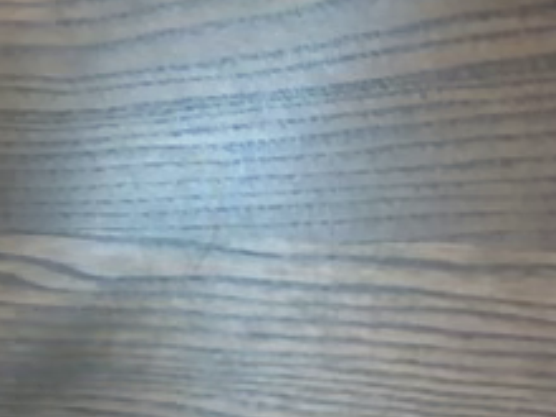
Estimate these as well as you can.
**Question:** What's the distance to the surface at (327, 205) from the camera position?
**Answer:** About 11.1 in

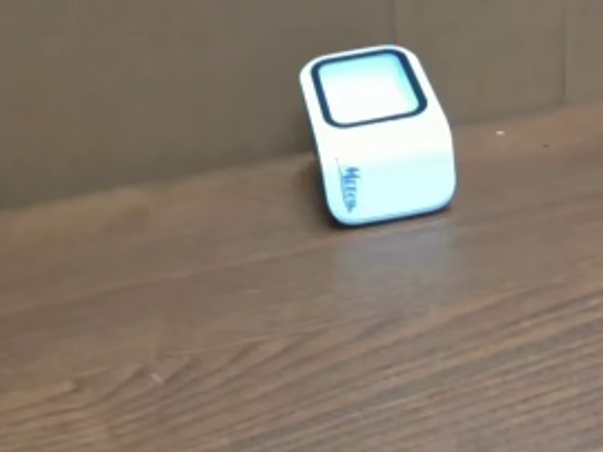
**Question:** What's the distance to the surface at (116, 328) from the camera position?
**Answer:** About 17.1 in

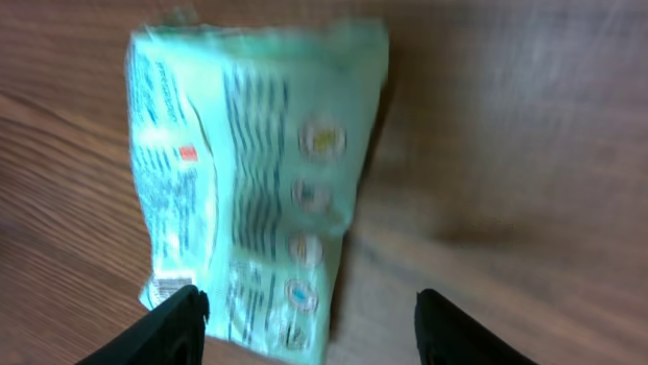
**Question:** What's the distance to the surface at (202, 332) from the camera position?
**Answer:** About 3.4 in

